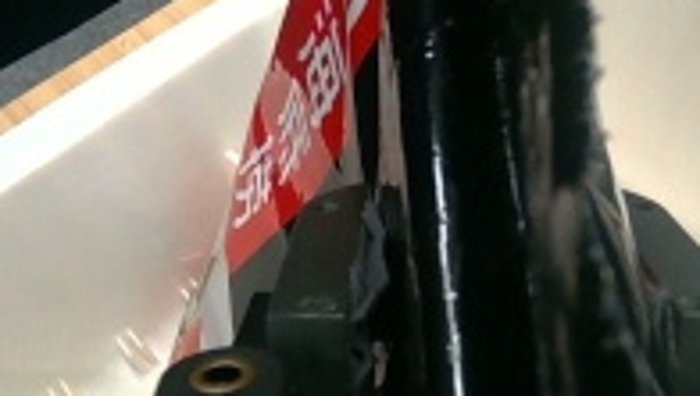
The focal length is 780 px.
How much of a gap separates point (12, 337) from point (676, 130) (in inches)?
8.00

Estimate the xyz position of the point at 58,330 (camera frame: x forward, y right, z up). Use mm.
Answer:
(236, -86, -39)

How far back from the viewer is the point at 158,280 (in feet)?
0.82

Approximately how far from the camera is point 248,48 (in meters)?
0.23

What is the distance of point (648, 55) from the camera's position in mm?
224

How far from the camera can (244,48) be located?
0.23 metres

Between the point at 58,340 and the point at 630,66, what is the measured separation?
0.19 meters

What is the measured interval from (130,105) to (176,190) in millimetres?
34

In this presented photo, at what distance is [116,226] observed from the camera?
9.01 inches

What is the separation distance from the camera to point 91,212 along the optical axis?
0.22 m

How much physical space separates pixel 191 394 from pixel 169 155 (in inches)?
6.50

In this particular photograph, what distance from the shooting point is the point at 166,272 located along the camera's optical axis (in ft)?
0.83

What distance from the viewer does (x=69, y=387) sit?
0.821 feet

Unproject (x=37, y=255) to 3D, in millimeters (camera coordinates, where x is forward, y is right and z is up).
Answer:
(217, -84, -16)

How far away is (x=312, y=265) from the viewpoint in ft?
0.28

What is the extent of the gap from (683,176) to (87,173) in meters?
0.18

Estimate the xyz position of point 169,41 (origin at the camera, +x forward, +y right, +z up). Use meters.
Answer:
(0.391, -0.088, 0.077)
